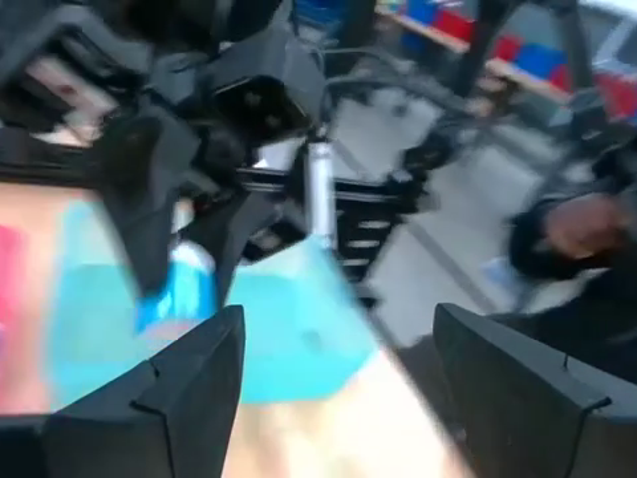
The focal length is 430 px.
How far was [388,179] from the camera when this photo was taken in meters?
0.81

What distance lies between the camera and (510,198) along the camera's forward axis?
352.8 centimetres

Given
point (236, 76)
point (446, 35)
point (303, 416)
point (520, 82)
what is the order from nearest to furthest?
point (236, 76), point (303, 416), point (520, 82), point (446, 35)

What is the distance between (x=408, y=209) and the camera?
2.582 ft

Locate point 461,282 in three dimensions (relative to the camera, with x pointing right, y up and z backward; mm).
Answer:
(722, -220, -2223)

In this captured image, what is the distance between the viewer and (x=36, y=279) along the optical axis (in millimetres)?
367

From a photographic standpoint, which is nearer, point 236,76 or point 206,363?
point 206,363

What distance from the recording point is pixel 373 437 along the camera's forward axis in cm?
37.0

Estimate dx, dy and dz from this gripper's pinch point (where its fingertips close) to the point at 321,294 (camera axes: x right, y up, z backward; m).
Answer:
(-0.002, -0.037, -0.341)

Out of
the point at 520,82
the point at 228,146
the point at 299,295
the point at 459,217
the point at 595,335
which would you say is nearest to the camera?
the point at 228,146

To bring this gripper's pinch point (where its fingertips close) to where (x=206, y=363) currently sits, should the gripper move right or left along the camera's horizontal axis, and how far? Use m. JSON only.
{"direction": "left", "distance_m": 0.024}

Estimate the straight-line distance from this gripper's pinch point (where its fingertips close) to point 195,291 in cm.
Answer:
8.8

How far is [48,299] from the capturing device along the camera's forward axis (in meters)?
0.36

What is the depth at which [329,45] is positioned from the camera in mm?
537

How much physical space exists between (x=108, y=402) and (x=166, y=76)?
177mm

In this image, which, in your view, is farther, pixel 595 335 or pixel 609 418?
pixel 595 335

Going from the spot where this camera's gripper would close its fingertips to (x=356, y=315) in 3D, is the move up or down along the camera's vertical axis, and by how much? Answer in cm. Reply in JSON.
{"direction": "down", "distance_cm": 4.9}

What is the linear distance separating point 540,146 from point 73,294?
149.35 inches

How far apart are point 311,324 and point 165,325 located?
0.966 feet

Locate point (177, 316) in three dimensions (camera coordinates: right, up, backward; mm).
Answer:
(-57, -31, -170)

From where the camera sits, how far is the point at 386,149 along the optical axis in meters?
3.41

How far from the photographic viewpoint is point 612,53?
3338 millimetres

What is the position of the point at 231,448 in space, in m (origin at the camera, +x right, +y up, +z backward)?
(-0.065, -0.155, -0.314)

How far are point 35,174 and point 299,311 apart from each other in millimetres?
328

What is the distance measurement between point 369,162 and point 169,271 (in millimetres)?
3005

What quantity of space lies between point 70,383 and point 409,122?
419.1cm

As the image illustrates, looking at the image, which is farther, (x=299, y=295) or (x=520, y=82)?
(x=520, y=82)
